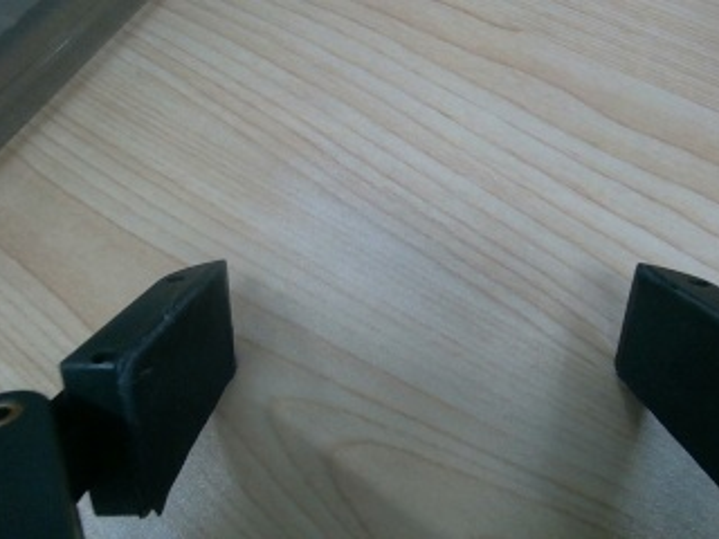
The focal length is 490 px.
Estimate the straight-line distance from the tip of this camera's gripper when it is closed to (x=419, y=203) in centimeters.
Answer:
2.6

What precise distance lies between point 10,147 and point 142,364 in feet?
0.346

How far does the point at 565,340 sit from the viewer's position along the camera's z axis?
0.334ft

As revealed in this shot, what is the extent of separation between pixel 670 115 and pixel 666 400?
0.297 feet

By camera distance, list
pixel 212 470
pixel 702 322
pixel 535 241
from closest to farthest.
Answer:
pixel 702 322
pixel 212 470
pixel 535 241

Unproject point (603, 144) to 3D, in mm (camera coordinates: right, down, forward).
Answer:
(64, -33, 126)

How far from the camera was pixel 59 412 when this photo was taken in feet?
0.203

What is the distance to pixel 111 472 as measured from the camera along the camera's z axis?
0.064m

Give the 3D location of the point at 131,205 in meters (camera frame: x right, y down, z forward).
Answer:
(-0.056, -0.016, 0.122)

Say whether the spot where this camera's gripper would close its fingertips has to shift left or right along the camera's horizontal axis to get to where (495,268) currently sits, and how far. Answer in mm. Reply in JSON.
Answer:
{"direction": "right", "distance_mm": 18}

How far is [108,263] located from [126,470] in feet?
0.211

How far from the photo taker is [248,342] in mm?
104

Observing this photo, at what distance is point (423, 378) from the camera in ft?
0.326

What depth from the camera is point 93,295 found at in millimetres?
111

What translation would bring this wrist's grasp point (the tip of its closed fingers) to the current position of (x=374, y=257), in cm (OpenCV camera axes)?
(-0.9, -1.1, 0.1)

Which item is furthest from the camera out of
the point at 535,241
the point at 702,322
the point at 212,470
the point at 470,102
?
the point at 470,102

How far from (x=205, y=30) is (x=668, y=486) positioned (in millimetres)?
168

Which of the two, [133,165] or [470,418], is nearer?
[470,418]

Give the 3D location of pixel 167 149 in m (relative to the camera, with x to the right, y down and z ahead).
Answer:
(-0.051, -0.032, 0.130)

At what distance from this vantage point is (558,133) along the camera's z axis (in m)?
0.128

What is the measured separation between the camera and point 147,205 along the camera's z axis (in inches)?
4.80

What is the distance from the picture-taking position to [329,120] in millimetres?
133

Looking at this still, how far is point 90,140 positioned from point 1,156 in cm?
2.3

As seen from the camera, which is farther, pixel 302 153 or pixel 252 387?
pixel 302 153

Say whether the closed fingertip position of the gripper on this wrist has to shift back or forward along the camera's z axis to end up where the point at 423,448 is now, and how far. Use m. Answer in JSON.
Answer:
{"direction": "back", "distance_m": 0.019}

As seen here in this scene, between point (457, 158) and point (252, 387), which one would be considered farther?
point (457, 158)

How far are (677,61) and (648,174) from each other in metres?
0.046
